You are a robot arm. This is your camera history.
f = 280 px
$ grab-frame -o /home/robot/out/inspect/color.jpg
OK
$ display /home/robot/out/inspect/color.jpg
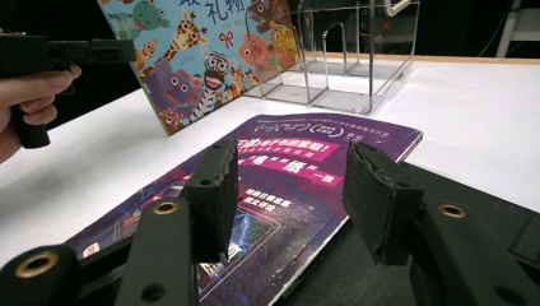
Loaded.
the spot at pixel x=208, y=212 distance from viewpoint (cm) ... 7.5
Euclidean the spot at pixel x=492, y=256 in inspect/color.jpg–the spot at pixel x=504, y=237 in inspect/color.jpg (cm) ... 10.3
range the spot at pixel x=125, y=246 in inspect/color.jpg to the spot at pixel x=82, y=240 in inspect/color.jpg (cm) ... 18.3
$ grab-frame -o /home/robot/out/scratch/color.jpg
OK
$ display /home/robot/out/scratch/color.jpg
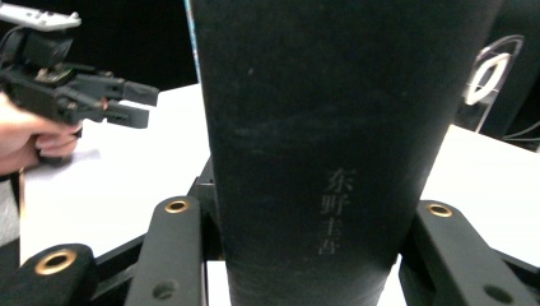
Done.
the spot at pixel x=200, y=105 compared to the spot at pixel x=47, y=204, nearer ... spot at pixel x=47, y=204
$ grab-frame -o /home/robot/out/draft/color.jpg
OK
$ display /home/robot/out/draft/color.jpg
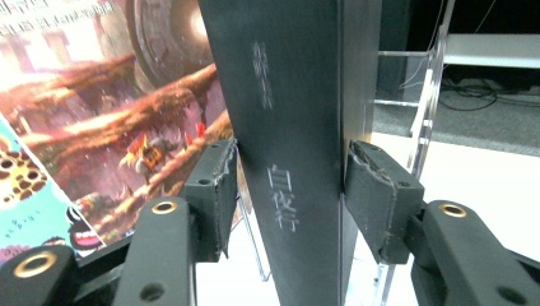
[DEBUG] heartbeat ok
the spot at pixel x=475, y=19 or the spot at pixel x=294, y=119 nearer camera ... spot at pixel x=294, y=119
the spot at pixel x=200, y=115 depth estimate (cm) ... 19.9
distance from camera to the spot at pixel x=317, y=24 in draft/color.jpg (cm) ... 7.0
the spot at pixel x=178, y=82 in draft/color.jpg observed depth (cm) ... 18.1
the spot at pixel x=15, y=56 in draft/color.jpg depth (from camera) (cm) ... 12.0
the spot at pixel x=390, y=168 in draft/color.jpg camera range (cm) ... 8.0
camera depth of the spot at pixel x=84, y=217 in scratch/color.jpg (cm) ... 26.8
